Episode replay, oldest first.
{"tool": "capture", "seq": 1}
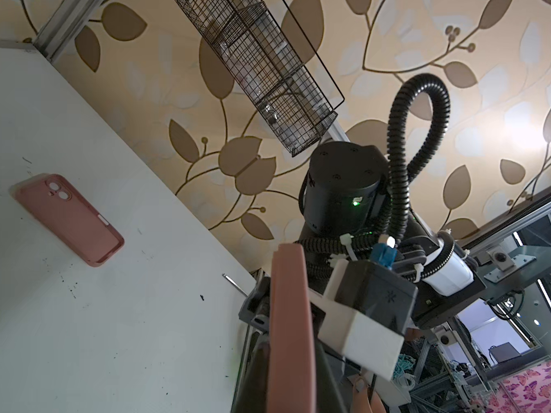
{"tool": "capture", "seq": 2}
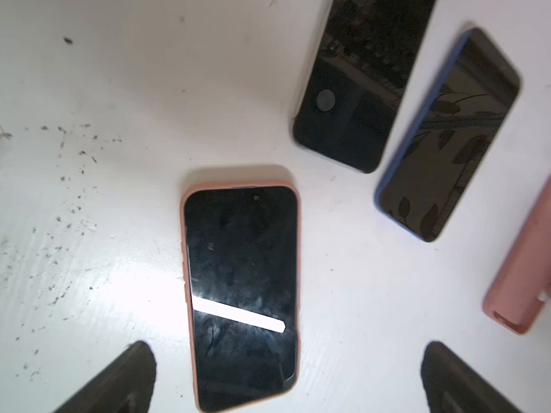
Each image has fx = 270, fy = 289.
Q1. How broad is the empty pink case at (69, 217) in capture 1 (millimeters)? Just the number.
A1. 74

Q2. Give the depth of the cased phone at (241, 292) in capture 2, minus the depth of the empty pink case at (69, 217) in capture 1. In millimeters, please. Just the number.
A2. -247

